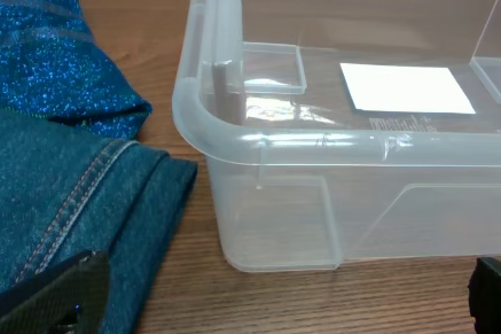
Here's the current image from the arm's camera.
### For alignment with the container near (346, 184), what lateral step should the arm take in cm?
2.6 right

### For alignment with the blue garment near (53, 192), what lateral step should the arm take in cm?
12.9 left

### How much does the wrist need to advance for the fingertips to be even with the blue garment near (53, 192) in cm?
9.8

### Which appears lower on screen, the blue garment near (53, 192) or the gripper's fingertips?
The gripper's fingertips.

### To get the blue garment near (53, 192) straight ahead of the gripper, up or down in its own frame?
down

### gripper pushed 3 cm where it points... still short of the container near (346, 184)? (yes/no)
Yes.

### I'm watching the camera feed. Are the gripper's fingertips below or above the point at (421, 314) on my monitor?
Above.

